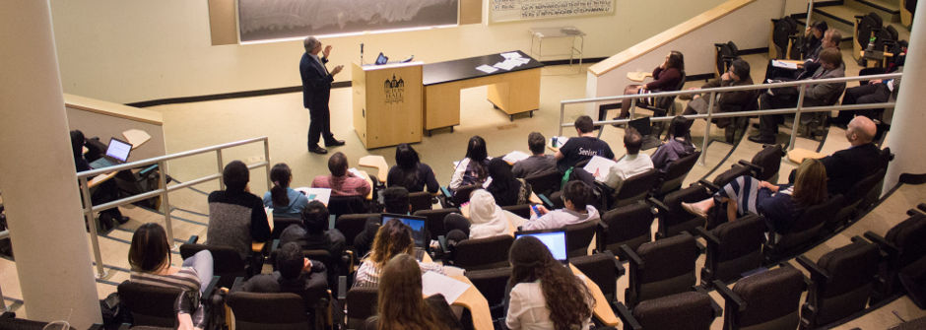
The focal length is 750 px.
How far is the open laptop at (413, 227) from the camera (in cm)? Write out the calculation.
Edges: (381, 224), (426, 229)
True span ~ 30.9 cm
Apparent span = sqrt((426 - 381)**2 + (229 - 224)**2) = 45 px
Depth = focal length * true span / apparent span = 750 * 30.9 / 45 = 515.0 cm
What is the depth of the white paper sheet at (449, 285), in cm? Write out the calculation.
Edges: (421, 275), (469, 288)
True span ~ 27.8 cm
Apparent span = sqrt((469 - 421)**2 + (288 - 275)**2) = 50 px
Depth = focal length * true span / apparent span = 750 * 27.8 / 50 = 417.0 cm
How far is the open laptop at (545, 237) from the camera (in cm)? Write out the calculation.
Edges: (516, 233), (567, 262)
True span ~ 36.7 cm
Apparent span = sqrt((567 - 516)**2 + (262 - 233)**2) = 59 px
Depth = focal length * true span / apparent span = 750 * 36.7 / 59 = 466.5 cm
